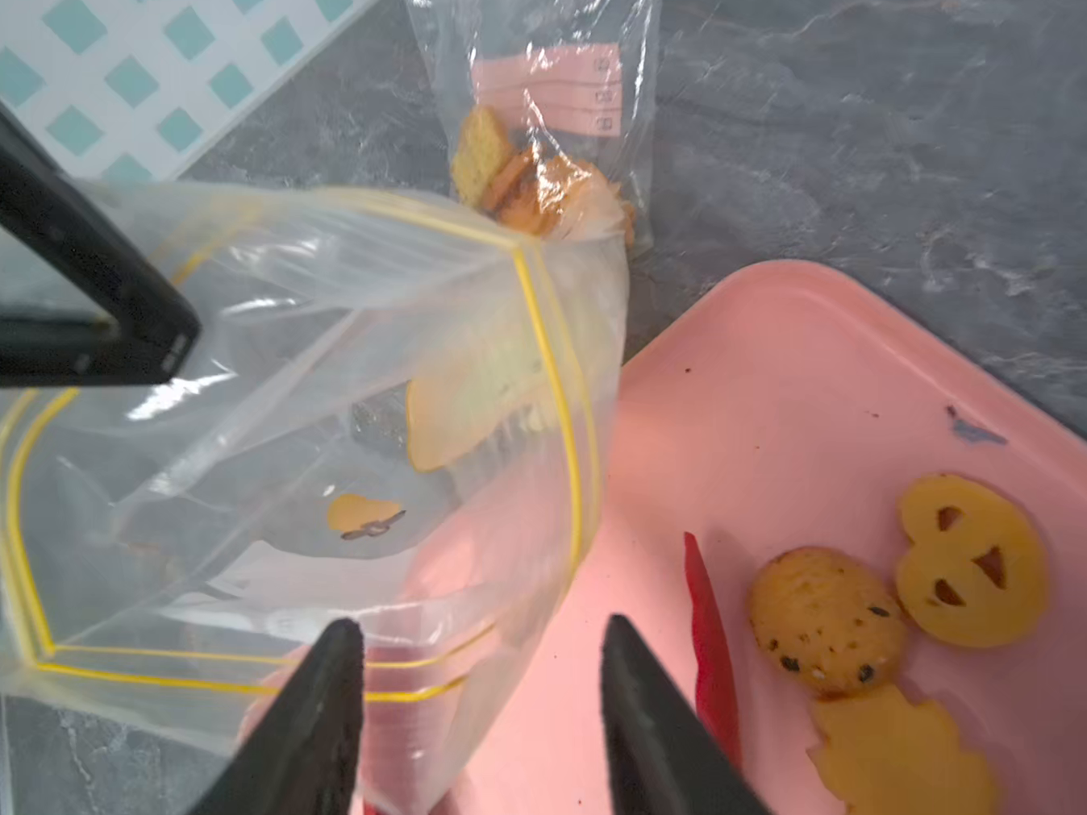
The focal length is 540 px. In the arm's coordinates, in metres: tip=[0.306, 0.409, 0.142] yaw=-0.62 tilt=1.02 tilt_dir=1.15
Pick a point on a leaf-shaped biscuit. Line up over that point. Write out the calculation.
Leaf-shaped biscuit: pixel (911, 772)
Spot straight below the gripper: (592, 675)
Gap right in the picture ~ 0.088 m
Gap up in the picture ~ -0.022 m
Picture right, in the arm's axes = (cos(yaw), sin(yaw)) = (cos(-0.62), sin(-0.62)) = (0.814, -0.581)
Picture up, in the arm's axes = (-sin(yaw), cos(yaw)) = (0.581, 0.814)
Move = gap right * picture right + gap up * picture up = 0.088 * (0.814, -0.581) + (-0.022) * (0.581, 0.814) = (0.059, -0.069) m
New position = tip + move = (0.306, 0.409) + (0.059, -0.069) = (0.365, 0.340) m
Length of the move = sqrt(0.059**2 + (-0.069)**2) = 0.091 m
Lined up before the move (within 0.02 m)? 0.091 >= 0.02, so no
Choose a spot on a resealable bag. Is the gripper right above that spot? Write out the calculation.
Resealable bag: pixel (550, 27)
Spot straight below the gripper: (592, 675)
Gap right in the picture ~ 0.016 m (measured parallel to the ground, though from here the point appears left of the landing spot)
Gap up in the picture ~ 0.230 m
Picture right, in the arm's axes = (cos(yaw), sin(yaw)) = (cos(-0.62), sin(-0.62)) = (0.814, -0.581)
Picture up, in the arm's axes = (-sin(yaw), cos(yaw)) = (0.581, 0.814)
Move = gap right * picture right + gap up * picture up = 0.016 * (0.814, -0.581) + 0.230 * (0.581, 0.814) = (0.147, 0.178) m
New position = tip + move = (0.306, 0.409) + (0.147, 0.178) = (0.453, 0.587) m
Length of the move = sqrt(0.147**2 + 0.178**2) = 0.231 m
Lined up (within 0.02 m)? 0.231 >= 0.02, so no
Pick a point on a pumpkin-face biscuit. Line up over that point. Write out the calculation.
Pumpkin-face biscuit: pixel (969, 563)
Spot straight below the gripper: (592, 675)
Gap right in the picture ~ 0.122 m
Gap up in the picture ~ 0.028 m
Picture right, in the arm's axes = (cos(yaw), sin(yaw)) = (cos(-0.62), sin(-0.62)) = (0.814, -0.581)
Picture up, in the arm's axes = (-sin(yaw), cos(yaw)) = (0.581, 0.814)
Move = gap right * picture right + gap up * picture up = 0.122 * (0.814, -0.581) + 0.028 * (0.581, 0.814) = (0.116, -0.048) m
New position = tip + move = (0.306, 0.409) + (0.116, -0.048) = (0.422, 0.361) m
Length of the move = sqrt(0.116**2 + (-0.048)**2) = 0.126 m
Lined up before the move (within 0.02 m)? 0.126 >= 0.02, so no
